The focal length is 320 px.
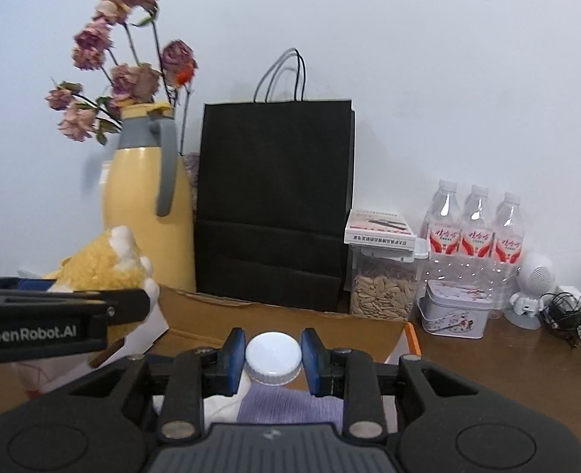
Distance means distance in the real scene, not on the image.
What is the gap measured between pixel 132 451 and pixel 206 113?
532 millimetres

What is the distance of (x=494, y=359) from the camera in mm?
366

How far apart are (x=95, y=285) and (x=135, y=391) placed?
0.11 metres

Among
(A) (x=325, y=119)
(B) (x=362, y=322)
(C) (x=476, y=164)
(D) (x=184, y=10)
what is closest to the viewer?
(B) (x=362, y=322)

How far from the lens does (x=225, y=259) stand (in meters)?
0.54

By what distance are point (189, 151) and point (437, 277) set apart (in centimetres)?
54.0

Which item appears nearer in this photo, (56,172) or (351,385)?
(351,385)

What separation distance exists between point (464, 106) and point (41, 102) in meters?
1.16

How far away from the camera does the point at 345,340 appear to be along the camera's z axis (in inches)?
13.71

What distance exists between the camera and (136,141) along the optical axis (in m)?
0.39

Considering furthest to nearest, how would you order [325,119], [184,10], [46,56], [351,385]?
[46,56], [184,10], [325,119], [351,385]

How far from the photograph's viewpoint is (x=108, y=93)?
2.166 ft

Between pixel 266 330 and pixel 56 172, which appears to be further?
pixel 56 172

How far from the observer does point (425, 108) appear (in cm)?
50.0

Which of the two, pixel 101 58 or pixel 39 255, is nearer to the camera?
pixel 101 58

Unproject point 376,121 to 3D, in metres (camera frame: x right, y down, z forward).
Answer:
(0.154, -0.206, 0.531)

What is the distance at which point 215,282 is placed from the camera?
548 millimetres

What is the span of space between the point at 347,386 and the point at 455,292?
1.451ft

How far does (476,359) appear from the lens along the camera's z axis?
0.37m

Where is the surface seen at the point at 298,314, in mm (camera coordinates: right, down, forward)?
(10, 87, 353)

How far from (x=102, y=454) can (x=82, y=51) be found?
2.127 feet

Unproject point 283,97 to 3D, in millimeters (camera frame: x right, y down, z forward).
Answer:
(-11, -261, 562)

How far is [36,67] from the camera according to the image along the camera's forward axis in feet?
2.36
